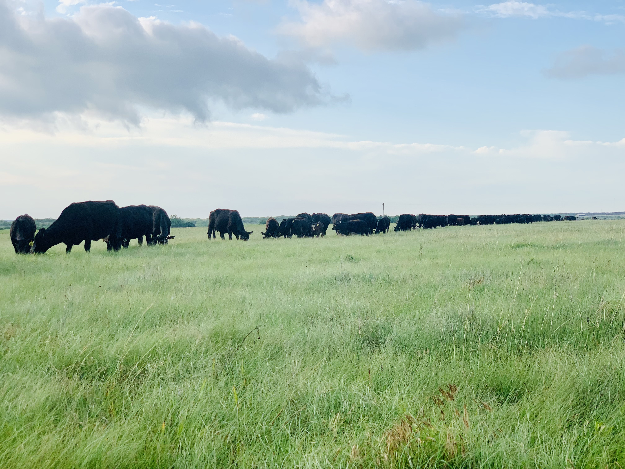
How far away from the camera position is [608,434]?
7.13ft

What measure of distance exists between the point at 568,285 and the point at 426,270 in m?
3.04

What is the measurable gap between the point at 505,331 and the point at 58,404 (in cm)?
399

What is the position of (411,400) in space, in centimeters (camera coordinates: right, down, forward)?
(63, 105, 249)

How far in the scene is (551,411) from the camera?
2422 mm

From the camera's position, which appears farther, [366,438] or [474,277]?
[474,277]

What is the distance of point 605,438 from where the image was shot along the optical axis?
2.15 metres

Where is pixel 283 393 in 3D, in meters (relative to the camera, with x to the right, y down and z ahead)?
(-0.19, 1.07, 2.64)

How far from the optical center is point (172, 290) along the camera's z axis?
6.58m

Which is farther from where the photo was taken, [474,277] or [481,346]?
[474,277]

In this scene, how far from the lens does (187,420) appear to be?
7.53 ft

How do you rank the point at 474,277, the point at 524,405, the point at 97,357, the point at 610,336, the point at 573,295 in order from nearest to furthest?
the point at 524,405 < the point at 97,357 < the point at 610,336 < the point at 573,295 < the point at 474,277

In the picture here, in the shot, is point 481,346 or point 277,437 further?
point 481,346

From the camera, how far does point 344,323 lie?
430cm

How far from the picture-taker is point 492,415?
7.35 feet

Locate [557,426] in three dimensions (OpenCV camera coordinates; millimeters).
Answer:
(1405, 1099, 2240)

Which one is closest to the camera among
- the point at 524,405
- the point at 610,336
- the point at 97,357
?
the point at 524,405

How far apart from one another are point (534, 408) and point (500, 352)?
3.80 feet

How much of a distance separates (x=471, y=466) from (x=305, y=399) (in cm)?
106

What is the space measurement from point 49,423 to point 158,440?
0.72 metres

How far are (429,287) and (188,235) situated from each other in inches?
1202

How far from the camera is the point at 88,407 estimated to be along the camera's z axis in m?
2.55

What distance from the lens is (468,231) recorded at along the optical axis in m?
29.6
